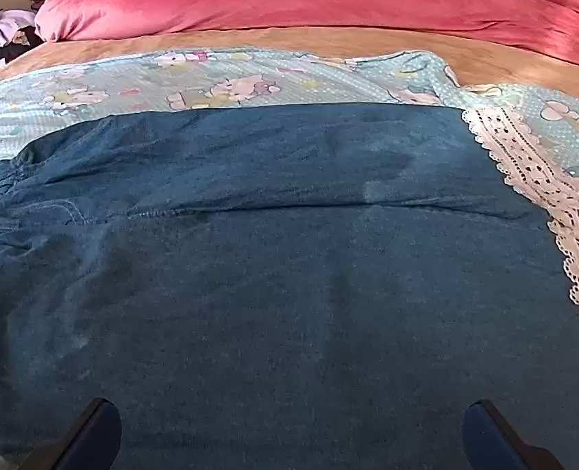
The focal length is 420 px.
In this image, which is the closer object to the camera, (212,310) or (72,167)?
(212,310)

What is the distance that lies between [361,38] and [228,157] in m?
0.474

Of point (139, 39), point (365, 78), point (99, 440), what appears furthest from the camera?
point (139, 39)

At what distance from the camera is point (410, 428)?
155mm

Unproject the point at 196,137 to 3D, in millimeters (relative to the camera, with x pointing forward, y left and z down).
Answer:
(353, 80, -86)

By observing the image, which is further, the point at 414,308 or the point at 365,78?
the point at 365,78

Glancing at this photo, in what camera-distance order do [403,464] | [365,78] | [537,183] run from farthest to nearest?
[365,78]
[537,183]
[403,464]

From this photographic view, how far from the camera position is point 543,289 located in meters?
0.201

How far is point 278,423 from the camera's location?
0.160 meters

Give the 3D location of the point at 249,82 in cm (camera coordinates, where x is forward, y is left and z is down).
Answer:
(48.6, 4.8, -18.6)

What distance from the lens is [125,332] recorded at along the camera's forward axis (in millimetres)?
203

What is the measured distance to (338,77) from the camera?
0.480 m

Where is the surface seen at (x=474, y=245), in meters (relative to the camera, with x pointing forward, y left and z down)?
(0.231, -0.109, 0.004)

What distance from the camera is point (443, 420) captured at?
0.156 meters

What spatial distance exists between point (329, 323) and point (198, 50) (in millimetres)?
552

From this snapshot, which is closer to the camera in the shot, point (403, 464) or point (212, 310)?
point (403, 464)

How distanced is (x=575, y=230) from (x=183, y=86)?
458 millimetres

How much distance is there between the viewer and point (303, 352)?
0.609 ft

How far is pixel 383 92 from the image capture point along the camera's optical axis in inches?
17.42

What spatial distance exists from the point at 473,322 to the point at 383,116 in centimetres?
25.1

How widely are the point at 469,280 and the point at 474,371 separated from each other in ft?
0.183

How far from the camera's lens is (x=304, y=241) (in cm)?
24.2

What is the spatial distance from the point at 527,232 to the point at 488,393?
0.123 meters
